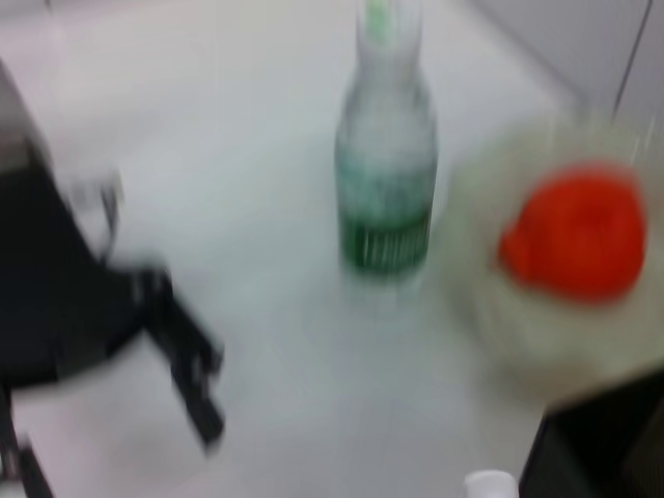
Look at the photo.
distance camera to the surface at (360, 109) = 13.0 inches
nearer item, the surface at (440, 283) vs the surface at (370, 181) = The surface at (370, 181)
range the bottle at (386, 176) to the surface at (370, 181) = 0.4 inches
less depth (the bottle at (386, 176) vs the surface at (120, 156)) = The bottle at (386, 176)
depth of the surface at (483, 143) = 20.8 inches
